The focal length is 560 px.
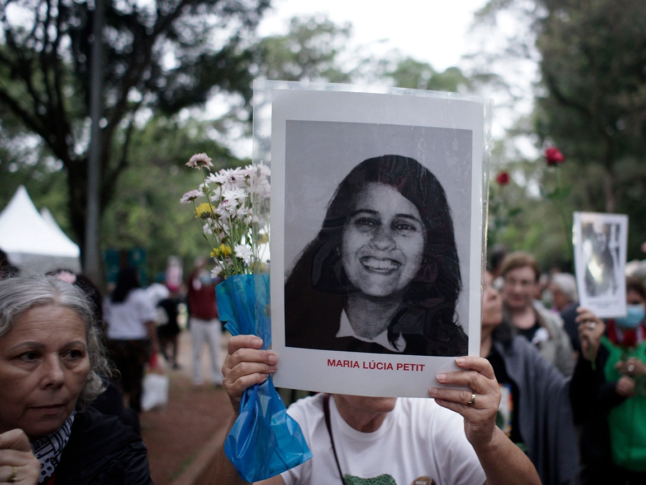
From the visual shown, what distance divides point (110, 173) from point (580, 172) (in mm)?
19206

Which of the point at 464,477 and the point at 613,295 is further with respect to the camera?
the point at 613,295

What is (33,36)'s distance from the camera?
715 cm

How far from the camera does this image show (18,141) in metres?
17.6

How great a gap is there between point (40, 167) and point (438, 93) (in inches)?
823

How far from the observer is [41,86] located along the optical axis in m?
11.9

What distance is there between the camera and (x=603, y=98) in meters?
19.5

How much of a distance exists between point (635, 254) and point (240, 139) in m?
17.8

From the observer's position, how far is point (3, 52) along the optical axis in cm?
761

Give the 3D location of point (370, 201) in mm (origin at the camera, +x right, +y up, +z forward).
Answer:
(128, 110, 1525)

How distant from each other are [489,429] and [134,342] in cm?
627

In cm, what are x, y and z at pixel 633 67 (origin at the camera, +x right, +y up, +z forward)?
(1028, 577, 1886)

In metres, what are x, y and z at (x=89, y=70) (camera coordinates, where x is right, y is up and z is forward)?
(-3.27, 2.40, 7.79)

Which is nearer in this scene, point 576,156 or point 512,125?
point 576,156

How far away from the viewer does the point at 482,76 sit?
859 inches

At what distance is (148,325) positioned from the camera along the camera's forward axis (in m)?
7.42

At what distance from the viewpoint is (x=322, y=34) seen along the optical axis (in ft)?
54.8

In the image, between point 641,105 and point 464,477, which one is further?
point 641,105

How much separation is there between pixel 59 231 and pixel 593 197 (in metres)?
20.3

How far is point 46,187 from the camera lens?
21.3 m

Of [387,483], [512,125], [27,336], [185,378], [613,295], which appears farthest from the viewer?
[512,125]

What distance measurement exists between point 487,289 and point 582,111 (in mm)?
19917

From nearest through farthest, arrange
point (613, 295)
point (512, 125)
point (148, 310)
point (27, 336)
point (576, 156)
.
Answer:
point (27, 336) < point (613, 295) < point (148, 310) < point (576, 156) < point (512, 125)
